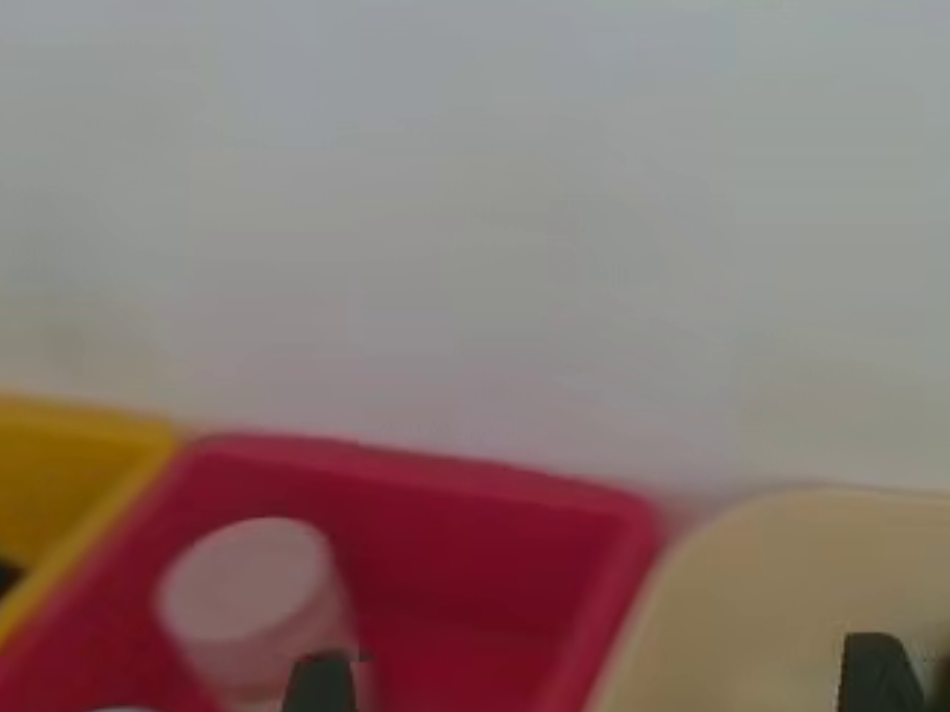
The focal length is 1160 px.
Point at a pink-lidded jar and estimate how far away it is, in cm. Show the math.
Position in the image: (248, 601)
Opposite edges: (190, 663), (348, 600)
Span in the image = √((348 - 190)² + (663 - 600)²) = 170 px
Actual span ≈ 4.8 cm
Depth = focal length × actual span / span in the image = 1160 × 4.8 / 170 = 32.8 cm
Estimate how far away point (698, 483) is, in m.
0.365
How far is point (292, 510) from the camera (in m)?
0.415
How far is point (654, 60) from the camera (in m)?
0.277
